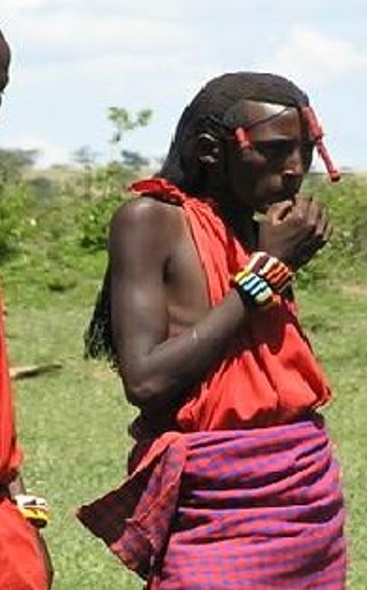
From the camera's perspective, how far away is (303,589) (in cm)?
933

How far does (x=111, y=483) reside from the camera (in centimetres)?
2520

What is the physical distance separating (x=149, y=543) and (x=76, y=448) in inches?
719

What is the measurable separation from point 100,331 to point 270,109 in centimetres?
73

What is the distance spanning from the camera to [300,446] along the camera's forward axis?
9414mm

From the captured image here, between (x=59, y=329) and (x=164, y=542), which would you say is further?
(x=59, y=329)

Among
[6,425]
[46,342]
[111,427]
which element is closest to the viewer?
[6,425]

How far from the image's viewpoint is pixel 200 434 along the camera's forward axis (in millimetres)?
9284

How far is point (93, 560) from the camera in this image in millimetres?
20914

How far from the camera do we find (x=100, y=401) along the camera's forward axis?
104ft

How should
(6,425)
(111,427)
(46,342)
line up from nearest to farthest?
(6,425) → (111,427) → (46,342)

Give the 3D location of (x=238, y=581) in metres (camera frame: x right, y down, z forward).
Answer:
(0.10, 0.55, 9.22)

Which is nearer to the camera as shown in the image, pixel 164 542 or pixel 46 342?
pixel 164 542

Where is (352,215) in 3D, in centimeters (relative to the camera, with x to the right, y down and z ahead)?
(159, -75, 4501)

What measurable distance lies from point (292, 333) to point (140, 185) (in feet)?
1.40

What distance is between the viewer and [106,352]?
10.1m

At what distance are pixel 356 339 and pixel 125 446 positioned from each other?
8.08m

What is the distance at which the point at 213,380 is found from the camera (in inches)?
367

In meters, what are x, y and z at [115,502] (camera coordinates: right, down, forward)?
(-0.13, 0.41, 9.47)

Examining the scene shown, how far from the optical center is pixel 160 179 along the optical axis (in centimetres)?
962

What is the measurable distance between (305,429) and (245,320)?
0.37 metres

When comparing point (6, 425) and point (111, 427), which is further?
point (111, 427)

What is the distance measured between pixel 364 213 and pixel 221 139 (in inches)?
1400
